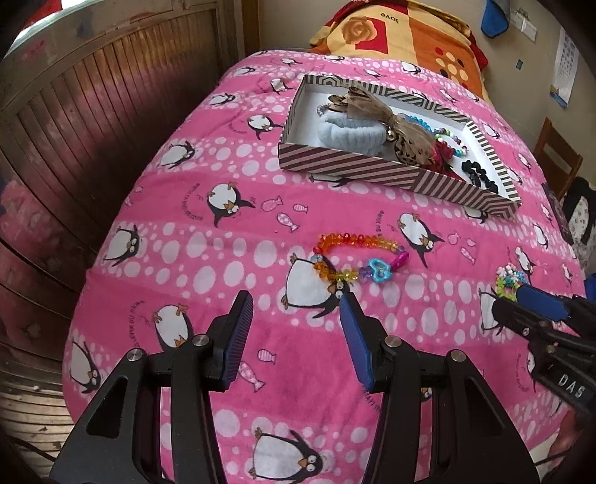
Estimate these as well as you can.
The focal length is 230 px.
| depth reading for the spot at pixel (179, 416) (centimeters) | 4.3 |
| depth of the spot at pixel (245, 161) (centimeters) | 24.6 |
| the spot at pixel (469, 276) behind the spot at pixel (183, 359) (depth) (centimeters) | 11.8 |
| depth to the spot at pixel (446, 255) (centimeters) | 19.5 |
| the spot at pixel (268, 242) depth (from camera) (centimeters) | 19.6 |
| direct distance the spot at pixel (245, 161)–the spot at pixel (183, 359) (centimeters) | 22.6 |
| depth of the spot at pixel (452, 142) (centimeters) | 30.1 |
